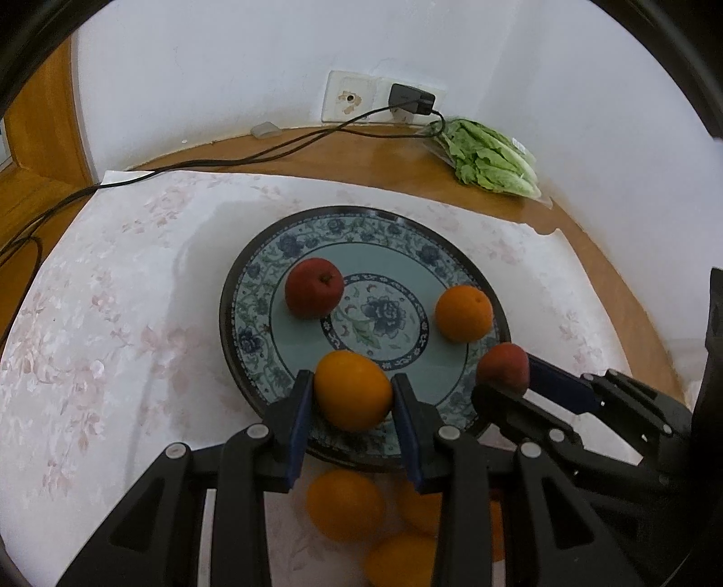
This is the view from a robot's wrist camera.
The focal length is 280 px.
**Question:** Nearer to camera: the orange at pixel (353, 391), or the spot at pixel (376, 330)? Reply in plain English.
**Answer:** Should be the orange at pixel (353, 391).

**Question:** Give the depth of the plate at pixel (253, 289) relative to the camera. Answer in meters. Reply in plain English.
**Answer:** The camera is 0.149m from the plate at pixel (253, 289).

**Question:** Could you estimate how far the spot at pixel (337, 334) is from the camera, in meters? Reply in plain English.
**Answer:** Maybe 0.152m.

**Question:** depth of the spot at pixel (530, 143)
Answer in meters. Reply in plain English.
**Answer:** About 0.433m.

**Question:** Camera distance of the spot at pixel (374, 233), in meters? Reply in plain English.
**Answer:** It's roughly 0.200m from the lens.

**Question:** Need depth of the spot at pixel (292, 234) from the camera. Answer in meters. Reply in plain English.
**Answer:** Maybe 0.176m.

**Question:** How far does the spot at pixel (546, 309) lie from the point of view of this shot, in meters? Reply in plain English.
**Answer:** About 0.214m.

**Question:** Can you tell how far the spot at pixel (178, 182) is from the camera, in meters? Reply in plain English.
**Answer:** I'd estimate 0.214m.

